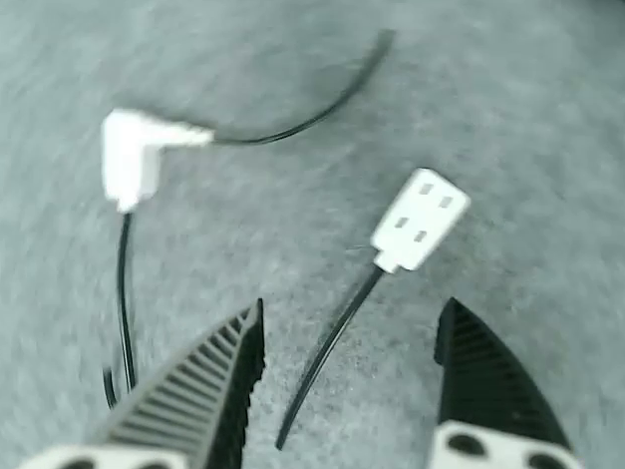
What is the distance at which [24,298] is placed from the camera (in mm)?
313

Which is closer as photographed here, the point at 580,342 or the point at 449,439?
the point at 449,439

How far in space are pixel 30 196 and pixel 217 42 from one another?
0.538ft

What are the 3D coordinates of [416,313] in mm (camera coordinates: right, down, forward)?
(58, 44, 251)

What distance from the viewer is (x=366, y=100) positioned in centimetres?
24.1

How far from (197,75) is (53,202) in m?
0.13

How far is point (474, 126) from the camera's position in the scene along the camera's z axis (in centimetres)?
23.1

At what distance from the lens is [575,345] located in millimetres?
234

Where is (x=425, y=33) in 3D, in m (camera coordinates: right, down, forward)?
(0.057, -0.102, 0.230)

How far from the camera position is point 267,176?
0.853ft

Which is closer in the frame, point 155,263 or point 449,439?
point 449,439

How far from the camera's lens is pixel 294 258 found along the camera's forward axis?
26.3 cm

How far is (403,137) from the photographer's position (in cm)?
24.0

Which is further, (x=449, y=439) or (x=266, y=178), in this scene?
(x=266, y=178)

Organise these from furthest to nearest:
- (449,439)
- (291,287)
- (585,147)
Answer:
(291,287) → (585,147) → (449,439)

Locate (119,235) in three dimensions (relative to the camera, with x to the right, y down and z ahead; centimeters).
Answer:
(-12.4, 0.1, 28.9)

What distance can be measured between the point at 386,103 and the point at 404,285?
3.92 inches

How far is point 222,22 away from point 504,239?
0.637 feet

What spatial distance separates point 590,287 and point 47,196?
327 mm

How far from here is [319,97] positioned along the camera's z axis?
0.25m

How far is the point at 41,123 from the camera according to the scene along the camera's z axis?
28.9cm

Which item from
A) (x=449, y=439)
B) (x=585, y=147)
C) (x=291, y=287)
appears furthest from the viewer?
(x=291, y=287)

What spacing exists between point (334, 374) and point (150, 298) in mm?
127
